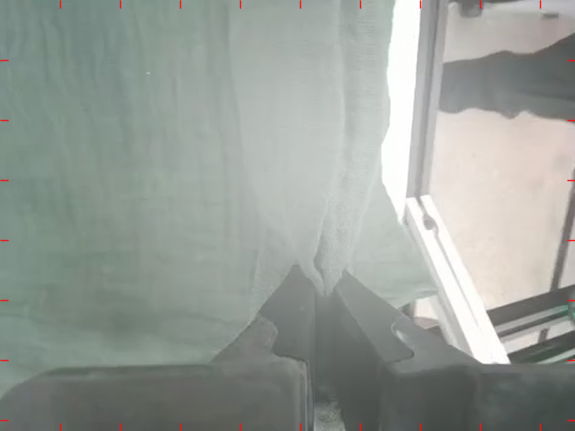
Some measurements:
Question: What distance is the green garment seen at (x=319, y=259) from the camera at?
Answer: 10.5 cm

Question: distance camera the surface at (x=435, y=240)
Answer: 23.9 cm

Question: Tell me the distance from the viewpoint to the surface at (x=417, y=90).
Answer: 22.3 cm

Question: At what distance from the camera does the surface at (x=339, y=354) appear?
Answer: 8.4 cm

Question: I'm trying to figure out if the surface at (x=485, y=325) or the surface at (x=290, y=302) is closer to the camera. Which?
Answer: the surface at (x=290, y=302)

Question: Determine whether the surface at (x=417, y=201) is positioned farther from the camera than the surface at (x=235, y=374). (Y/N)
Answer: Y

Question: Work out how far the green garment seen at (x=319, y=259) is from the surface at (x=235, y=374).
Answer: 7.1 cm

